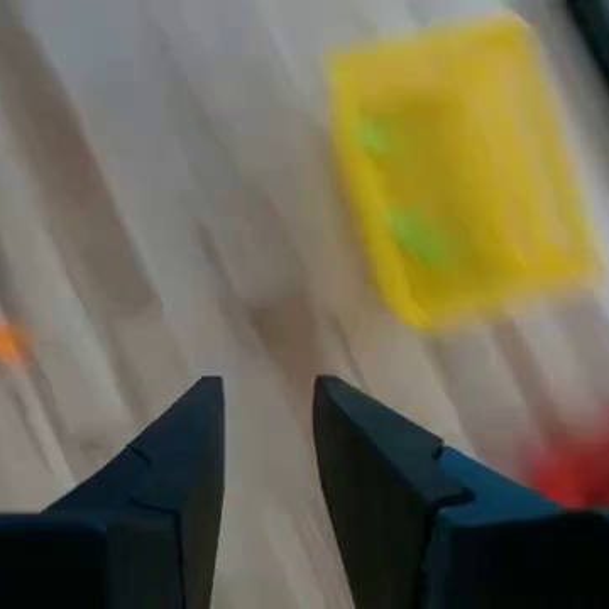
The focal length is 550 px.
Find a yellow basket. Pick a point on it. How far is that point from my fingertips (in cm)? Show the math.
Where the fingertips would meet: pixel (279, 398), depth ≈ 10.9 cm
Yellow basket: pixel (457, 171), depth ≈ 34.2 cm
Forward = object depth - fingertip depth = 34.2 - 10.9 = 23.3 cm
Right of the fingertips ≈ 13.5 cm
Down from the fingertips ≈ -10.2 cm
Total distance = √(forward² + right² + down²) = √(23.3² + 13.5² + (-10.2)²) = 28.8 cm
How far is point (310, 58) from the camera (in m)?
0.344
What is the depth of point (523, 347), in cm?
33.9
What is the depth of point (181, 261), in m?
0.329
